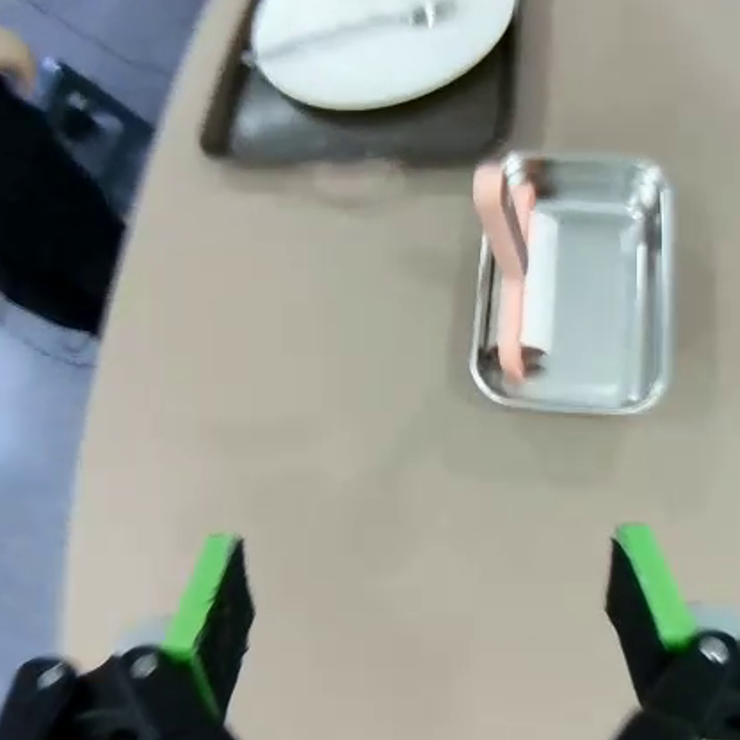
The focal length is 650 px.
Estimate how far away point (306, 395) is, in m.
0.497
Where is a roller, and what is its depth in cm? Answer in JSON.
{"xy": [518, 232], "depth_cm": 36.5}
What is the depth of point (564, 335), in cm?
46.7
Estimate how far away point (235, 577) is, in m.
0.130
